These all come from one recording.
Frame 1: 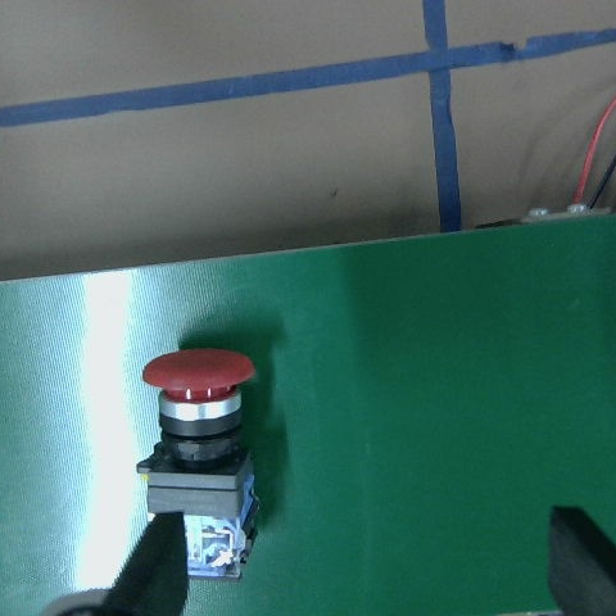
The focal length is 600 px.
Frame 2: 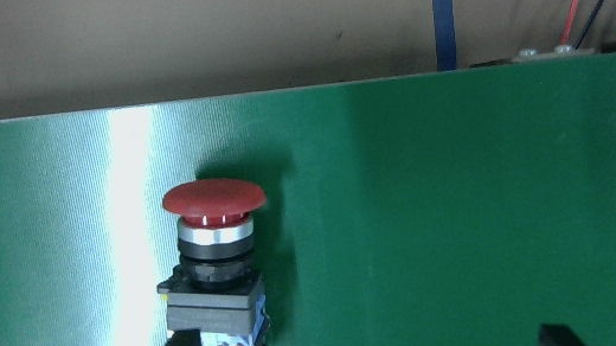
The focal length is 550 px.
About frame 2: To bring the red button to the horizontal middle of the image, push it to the right.
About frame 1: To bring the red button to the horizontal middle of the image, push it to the right.
